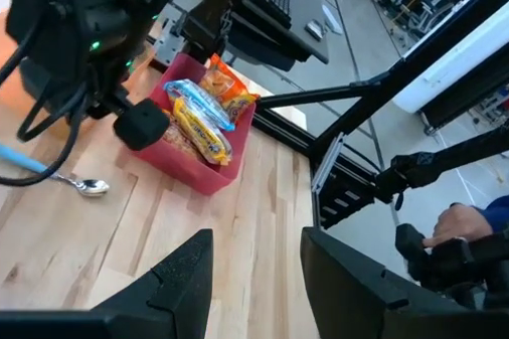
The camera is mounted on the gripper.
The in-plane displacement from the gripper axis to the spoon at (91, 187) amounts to 20.4 cm to the left and 10.4 cm down.
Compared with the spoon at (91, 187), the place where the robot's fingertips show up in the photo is lower.
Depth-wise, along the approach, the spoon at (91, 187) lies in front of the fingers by 32.8 cm.
